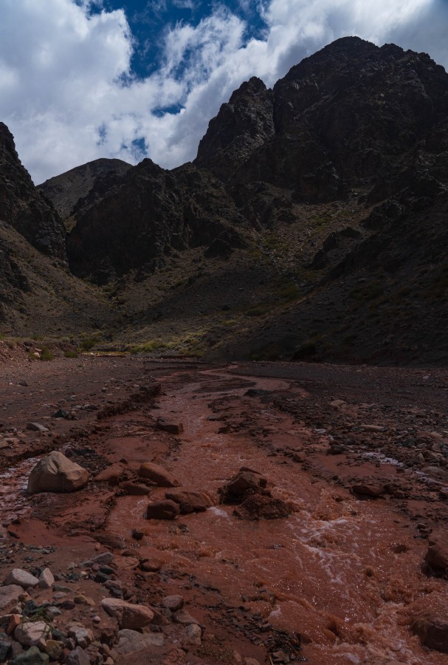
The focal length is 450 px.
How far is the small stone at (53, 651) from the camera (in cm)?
335.4
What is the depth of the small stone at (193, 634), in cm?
422.3
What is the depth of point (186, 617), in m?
4.449
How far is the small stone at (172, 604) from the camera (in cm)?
469.9
